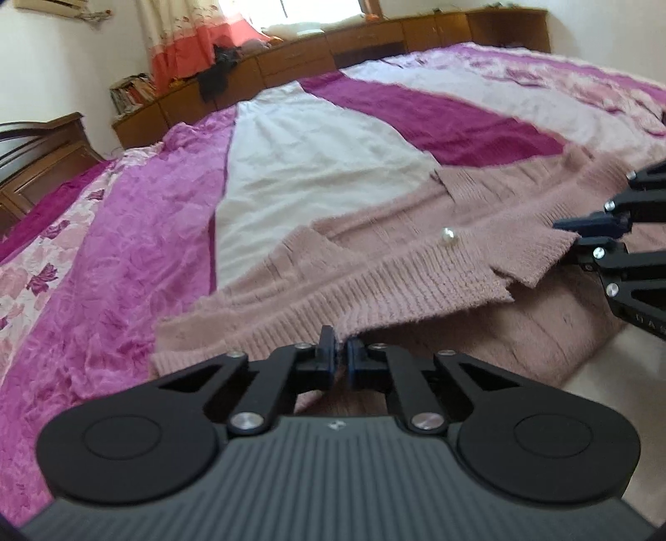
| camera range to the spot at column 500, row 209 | 256 mm |
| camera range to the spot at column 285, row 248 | 290 mm |
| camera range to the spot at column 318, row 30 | 1869 mm |
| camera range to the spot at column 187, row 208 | 454 mm |
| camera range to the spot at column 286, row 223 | 339 mm |
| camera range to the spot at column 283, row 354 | 96 mm |
